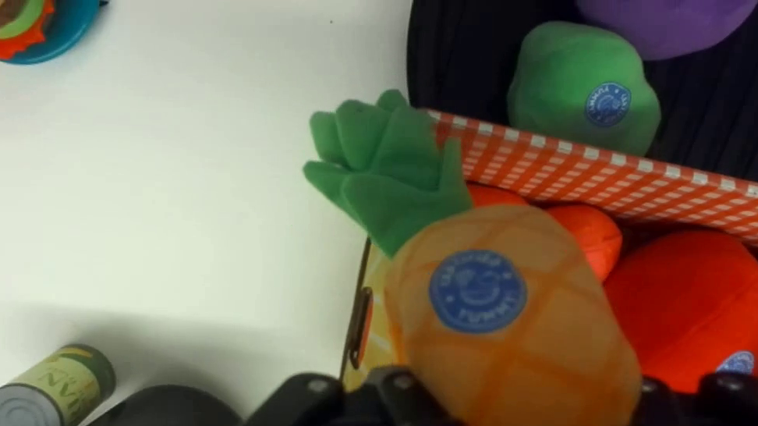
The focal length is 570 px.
Should the camera swing left or right to carry the orange toy at <590, 225> away from the centre of the view?
=> left
Suppose the burger toy at <19, 32> is centered in the frame; which way should the camera turn to center the round blue sticker at <476, 282> instead, right or left?
=> right
If a scanner bar swept this photo starting at its right side, which would it pass over later, the orange toy at <590, 225> or the round blue sticker at <476, 282>?
=> the round blue sticker
Suppose a lens blur is added that grows stronger with distance from the camera. Which of the round blue sticker at <476, 282> or the orange toy at <590, 225> would be less blurred?
=> the round blue sticker
Pushing the burger toy at <19, 32> leftward: does that bring it nearer the image centre?
=> no
